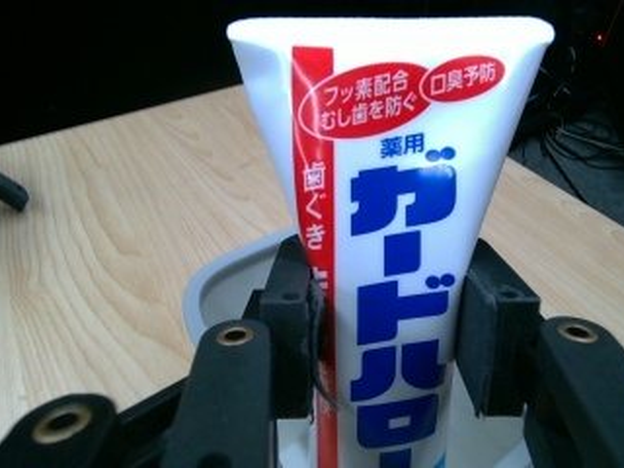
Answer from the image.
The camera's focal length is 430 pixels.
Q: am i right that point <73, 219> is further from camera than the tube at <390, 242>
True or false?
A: True
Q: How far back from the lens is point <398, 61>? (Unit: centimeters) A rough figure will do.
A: 7 cm
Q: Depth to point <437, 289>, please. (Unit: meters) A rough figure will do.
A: 0.08 m
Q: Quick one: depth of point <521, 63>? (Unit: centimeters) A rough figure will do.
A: 7 cm
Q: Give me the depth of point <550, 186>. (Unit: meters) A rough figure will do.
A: 0.38 m
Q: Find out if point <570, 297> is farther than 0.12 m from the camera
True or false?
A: True
